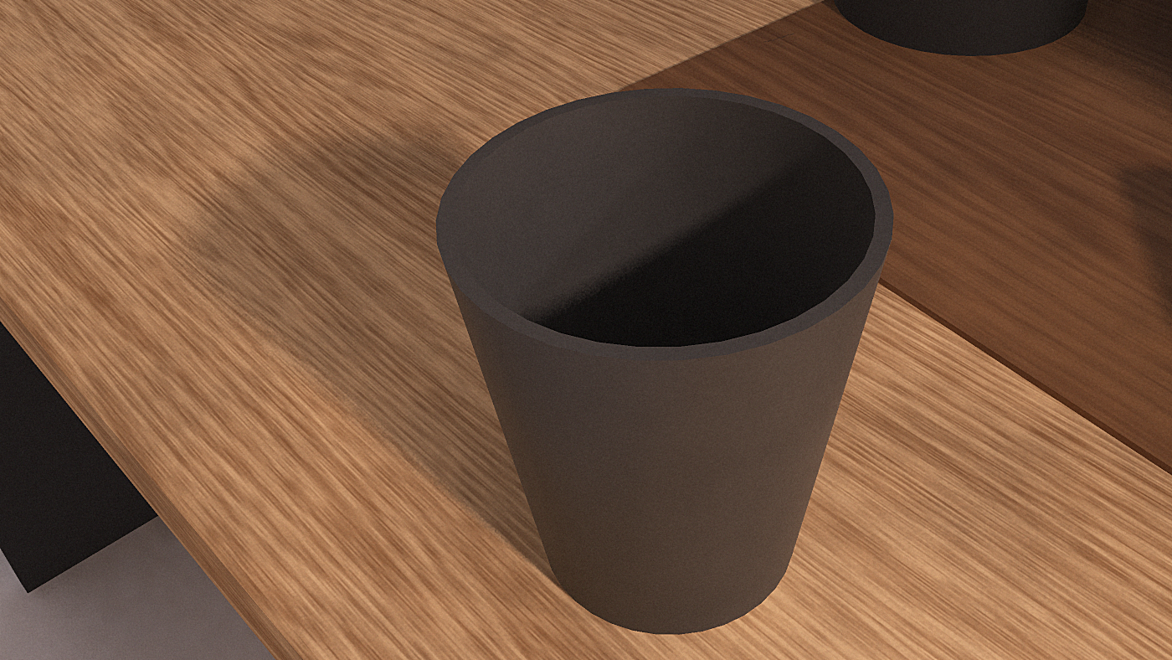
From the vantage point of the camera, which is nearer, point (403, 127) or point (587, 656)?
point (587, 656)

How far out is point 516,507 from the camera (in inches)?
10.83

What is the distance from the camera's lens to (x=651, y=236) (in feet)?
0.835

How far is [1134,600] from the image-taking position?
0.248 metres

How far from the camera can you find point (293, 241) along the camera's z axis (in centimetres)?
35.5

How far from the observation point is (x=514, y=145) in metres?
0.230

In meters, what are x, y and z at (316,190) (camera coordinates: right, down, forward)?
(-0.082, -0.043, 0.374)

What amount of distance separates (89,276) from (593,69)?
17.7cm

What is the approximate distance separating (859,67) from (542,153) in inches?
8.01

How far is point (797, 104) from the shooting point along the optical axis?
1.282 feet

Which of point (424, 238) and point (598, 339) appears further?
point (424, 238)

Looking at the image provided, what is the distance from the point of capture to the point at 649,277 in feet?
0.852

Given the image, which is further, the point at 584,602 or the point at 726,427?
the point at 584,602

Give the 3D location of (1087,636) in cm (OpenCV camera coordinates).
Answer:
(9.9, 6.1, 24.2)

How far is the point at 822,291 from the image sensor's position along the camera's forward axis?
23.4cm

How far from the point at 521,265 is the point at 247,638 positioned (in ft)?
4.123

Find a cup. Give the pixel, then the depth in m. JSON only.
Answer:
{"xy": [666, 260], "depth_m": 0.257}
